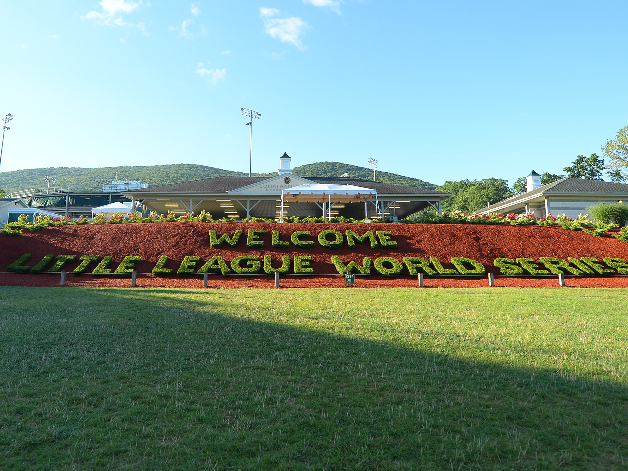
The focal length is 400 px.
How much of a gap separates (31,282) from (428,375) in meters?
14.7

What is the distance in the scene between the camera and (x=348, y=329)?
7175 mm

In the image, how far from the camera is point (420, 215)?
23302 millimetres

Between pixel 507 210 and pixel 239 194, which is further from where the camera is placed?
pixel 507 210

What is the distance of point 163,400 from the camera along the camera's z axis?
407 centimetres

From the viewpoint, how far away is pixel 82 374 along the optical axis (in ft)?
15.7

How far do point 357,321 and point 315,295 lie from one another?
3.84 m

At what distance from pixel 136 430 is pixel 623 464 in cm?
380

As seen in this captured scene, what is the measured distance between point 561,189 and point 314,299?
24.2 metres

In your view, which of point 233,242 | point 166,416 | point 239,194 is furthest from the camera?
point 239,194

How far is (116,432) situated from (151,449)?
455 millimetres

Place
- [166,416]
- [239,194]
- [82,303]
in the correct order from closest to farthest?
[166,416] < [82,303] < [239,194]

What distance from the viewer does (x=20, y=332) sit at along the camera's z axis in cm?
670

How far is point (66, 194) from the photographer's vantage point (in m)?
60.9

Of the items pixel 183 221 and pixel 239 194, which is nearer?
pixel 183 221

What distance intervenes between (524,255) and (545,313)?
9.55 m

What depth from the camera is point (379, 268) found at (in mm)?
15901

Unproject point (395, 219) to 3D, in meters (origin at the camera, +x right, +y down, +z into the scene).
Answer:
(4.57, -0.90, 22.59)

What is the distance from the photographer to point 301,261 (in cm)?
1651

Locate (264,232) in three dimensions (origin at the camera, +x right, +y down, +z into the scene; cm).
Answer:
(-232, -12, 1896)

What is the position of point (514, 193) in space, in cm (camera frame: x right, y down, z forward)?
(3375, -709, 6732)

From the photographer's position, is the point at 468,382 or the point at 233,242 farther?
the point at 233,242

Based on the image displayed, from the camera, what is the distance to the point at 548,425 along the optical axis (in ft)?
11.5
